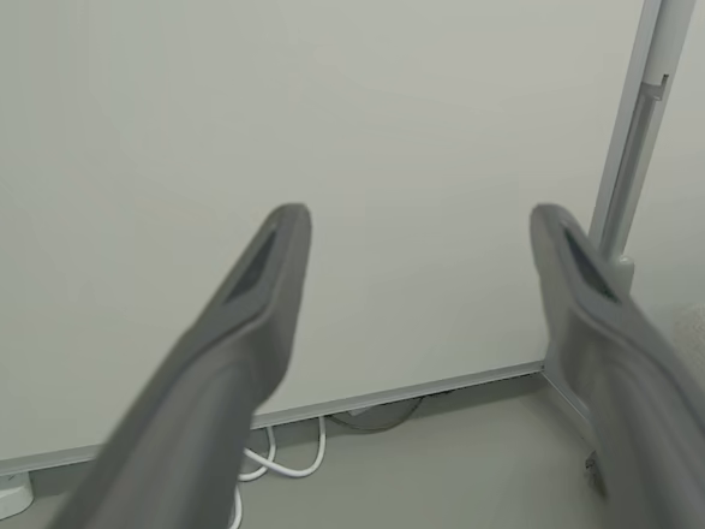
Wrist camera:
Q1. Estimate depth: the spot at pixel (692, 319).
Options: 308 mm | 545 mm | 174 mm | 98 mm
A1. 545 mm

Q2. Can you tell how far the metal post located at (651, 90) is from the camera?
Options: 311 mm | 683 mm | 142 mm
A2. 683 mm

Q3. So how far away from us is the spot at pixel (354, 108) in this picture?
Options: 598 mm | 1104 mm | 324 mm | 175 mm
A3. 598 mm

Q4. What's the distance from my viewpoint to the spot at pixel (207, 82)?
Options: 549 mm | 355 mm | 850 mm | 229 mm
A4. 549 mm

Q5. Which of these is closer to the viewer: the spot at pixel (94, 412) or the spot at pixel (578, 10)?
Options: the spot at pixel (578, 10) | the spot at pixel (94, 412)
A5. the spot at pixel (578, 10)

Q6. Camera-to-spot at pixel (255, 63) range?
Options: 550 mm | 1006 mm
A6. 550 mm

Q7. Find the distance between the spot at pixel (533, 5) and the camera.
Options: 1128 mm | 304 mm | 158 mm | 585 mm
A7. 585 mm

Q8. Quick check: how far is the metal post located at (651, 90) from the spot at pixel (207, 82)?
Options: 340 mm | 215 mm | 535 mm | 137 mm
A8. 535 mm

